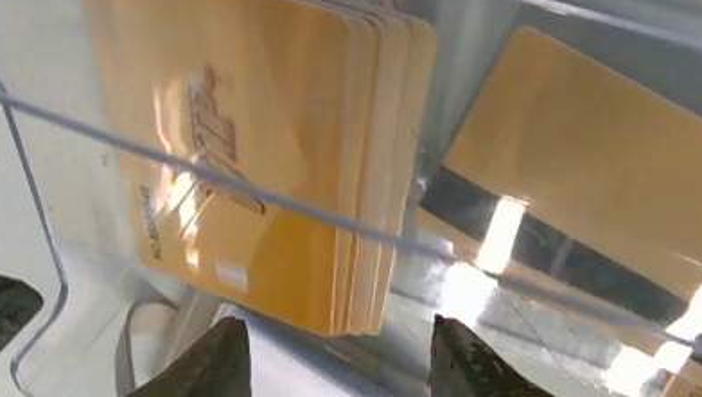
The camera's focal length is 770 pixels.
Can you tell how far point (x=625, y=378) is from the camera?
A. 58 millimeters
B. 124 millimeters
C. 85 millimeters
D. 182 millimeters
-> D. 182 millimeters
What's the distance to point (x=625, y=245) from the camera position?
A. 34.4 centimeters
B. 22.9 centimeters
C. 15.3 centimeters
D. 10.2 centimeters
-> C. 15.3 centimeters
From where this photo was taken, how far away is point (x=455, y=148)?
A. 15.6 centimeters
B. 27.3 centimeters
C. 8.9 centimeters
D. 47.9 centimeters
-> A. 15.6 centimeters
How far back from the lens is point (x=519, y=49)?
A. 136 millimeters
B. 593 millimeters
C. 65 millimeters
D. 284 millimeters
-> A. 136 millimeters
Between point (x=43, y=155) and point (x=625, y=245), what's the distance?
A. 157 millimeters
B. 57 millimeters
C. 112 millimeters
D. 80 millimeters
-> A. 157 millimeters
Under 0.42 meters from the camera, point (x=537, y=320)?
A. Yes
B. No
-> A. Yes
